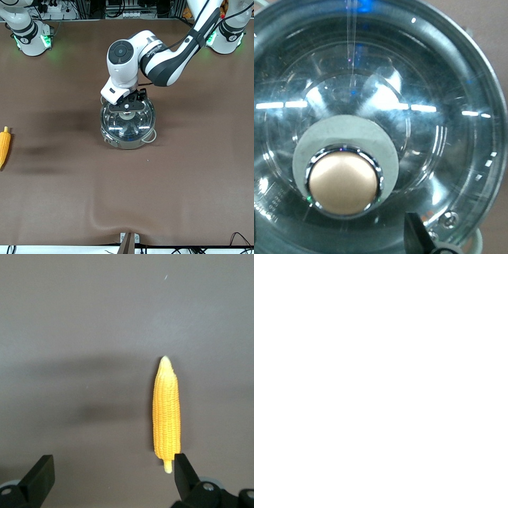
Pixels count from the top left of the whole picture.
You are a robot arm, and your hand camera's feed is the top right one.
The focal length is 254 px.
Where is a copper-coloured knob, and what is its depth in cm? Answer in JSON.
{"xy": [344, 181], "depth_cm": 13.6}
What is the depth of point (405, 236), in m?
0.147
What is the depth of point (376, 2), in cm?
17.7
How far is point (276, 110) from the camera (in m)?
0.226
